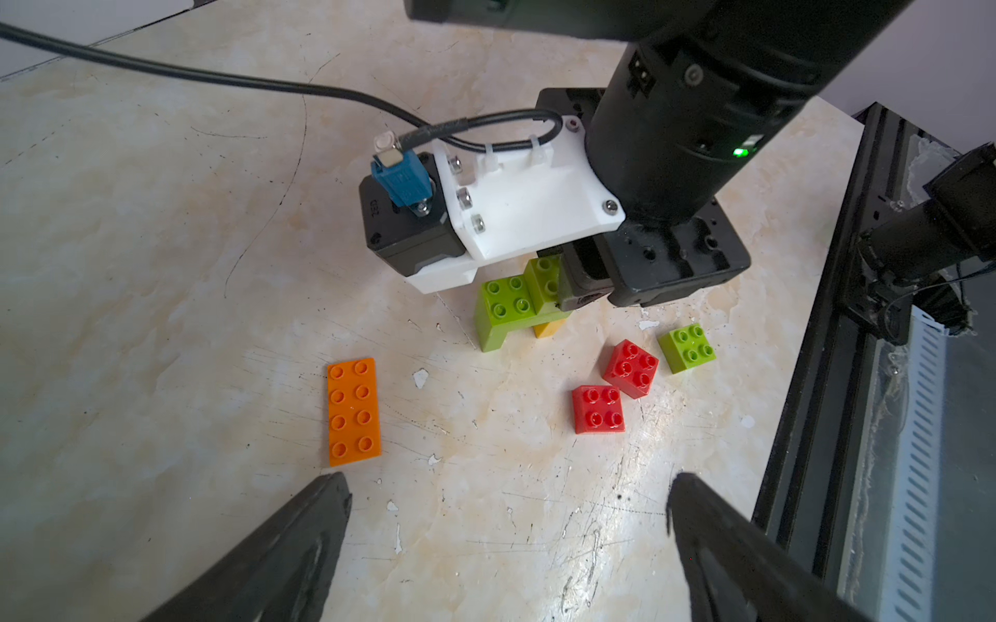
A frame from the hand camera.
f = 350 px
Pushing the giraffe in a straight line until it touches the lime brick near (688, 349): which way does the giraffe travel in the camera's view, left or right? right
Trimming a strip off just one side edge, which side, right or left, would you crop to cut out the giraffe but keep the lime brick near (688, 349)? left
